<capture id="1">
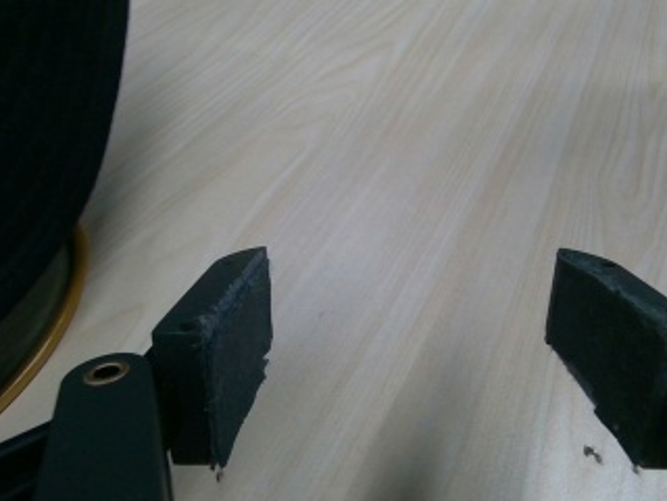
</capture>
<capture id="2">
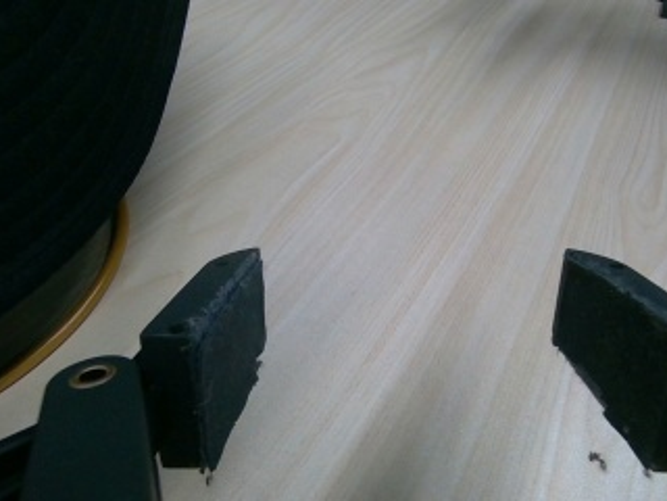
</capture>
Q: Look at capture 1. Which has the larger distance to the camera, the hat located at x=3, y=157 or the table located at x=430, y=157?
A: table
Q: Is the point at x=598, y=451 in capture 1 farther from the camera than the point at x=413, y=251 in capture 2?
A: No.
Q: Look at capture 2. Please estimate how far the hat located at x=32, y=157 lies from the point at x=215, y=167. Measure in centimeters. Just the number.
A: 10.8
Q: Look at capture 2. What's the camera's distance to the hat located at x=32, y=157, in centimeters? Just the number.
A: 13.1
